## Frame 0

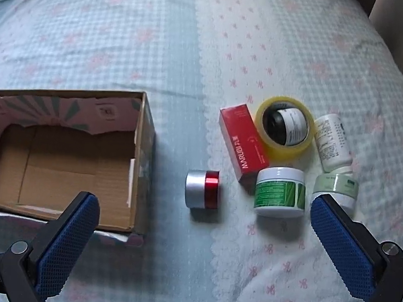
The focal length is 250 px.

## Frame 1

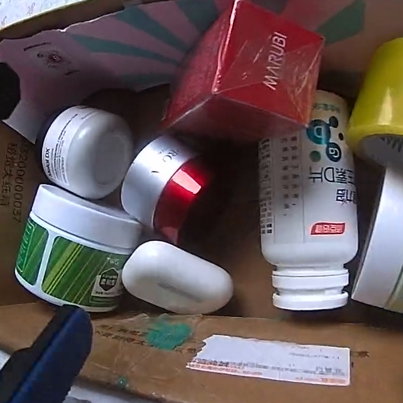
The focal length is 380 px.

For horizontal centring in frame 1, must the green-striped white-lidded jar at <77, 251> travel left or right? right
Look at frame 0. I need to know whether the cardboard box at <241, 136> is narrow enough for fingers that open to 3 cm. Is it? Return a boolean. false
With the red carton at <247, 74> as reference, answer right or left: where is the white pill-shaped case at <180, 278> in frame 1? left
